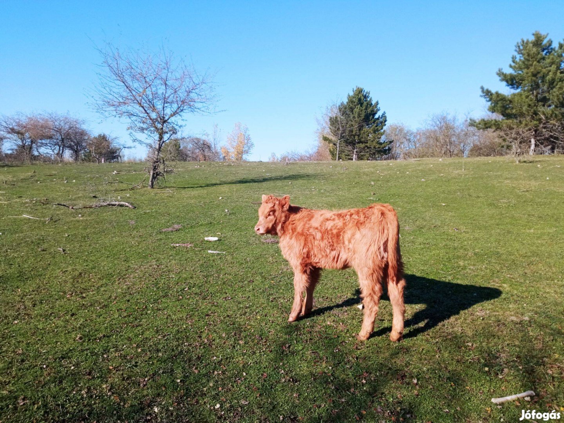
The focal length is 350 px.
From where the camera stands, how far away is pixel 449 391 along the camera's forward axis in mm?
3986

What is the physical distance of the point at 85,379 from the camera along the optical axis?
420 centimetres

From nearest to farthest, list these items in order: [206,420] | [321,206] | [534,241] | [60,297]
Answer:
[206,420]
[60,297]
[534,241]
[321,206]

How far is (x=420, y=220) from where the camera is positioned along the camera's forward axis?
1280 centimetres

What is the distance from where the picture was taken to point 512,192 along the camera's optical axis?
54.5 ft

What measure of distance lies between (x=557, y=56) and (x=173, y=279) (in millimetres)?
41167

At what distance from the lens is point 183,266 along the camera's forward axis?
842 centimetres

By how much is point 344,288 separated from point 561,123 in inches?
1445

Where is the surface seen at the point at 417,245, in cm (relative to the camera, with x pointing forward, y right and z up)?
(998, 385, -97)

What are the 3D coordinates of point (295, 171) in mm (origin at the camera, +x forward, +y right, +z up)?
(29453, 1132, 3363)

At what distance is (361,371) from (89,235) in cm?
960

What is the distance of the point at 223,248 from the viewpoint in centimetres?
1002

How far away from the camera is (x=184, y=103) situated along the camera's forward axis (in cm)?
2042

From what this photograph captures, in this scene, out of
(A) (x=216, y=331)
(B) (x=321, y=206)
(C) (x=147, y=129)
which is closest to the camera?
(A) (x=216, y=331)

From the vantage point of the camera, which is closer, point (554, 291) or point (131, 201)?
point (554, 291)

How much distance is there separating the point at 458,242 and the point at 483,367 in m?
6.40

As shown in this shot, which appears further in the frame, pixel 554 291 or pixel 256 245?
pixel 256 245

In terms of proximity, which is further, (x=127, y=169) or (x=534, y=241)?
(x=127, y=169)

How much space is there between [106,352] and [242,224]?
814 cm

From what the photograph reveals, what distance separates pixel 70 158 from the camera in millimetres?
49562

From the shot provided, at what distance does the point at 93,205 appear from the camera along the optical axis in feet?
48.8

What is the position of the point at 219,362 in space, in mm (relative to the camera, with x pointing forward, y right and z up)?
(4582, -809, -1973)

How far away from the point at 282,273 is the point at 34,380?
16.2 feet
